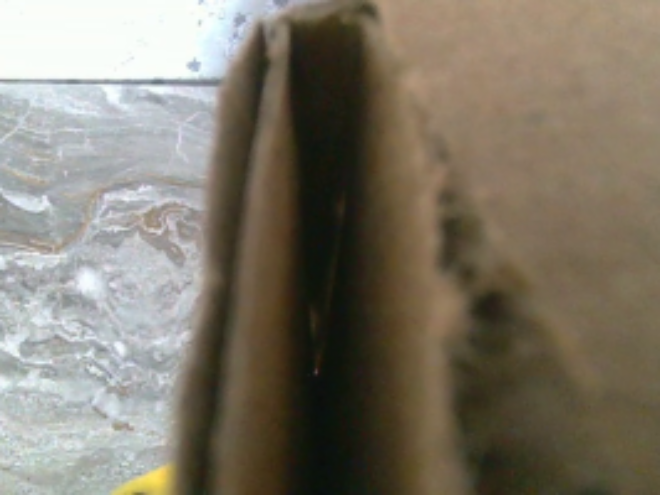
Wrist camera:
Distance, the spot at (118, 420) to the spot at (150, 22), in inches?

10.6

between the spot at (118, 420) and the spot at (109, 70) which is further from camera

spot at (109, 70)

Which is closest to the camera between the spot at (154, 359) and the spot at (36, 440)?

spot at (36, 440)

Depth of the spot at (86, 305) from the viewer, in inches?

11.6

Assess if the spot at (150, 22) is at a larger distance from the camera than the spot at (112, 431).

Yep.

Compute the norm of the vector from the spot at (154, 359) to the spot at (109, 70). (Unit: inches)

8.9

